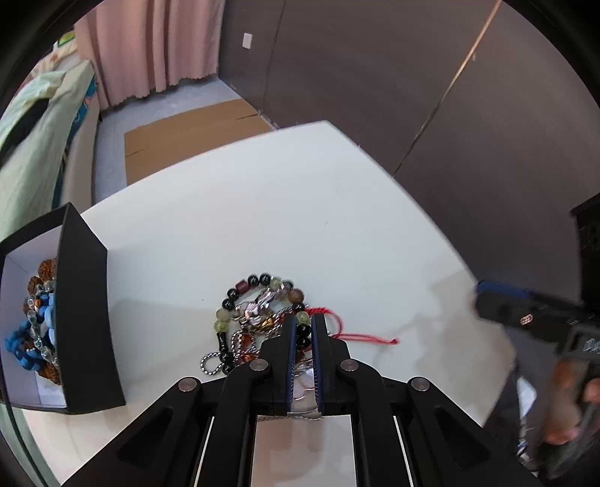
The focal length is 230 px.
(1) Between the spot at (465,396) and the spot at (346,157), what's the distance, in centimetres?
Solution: 25.9 cm
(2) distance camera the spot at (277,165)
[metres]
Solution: 0.198 m
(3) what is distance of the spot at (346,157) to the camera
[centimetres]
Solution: 22.3 cm
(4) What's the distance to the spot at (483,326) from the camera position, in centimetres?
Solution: 16.5 cm
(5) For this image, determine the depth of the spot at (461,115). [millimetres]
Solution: 339 mm
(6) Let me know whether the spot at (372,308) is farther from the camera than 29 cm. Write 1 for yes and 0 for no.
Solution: 0
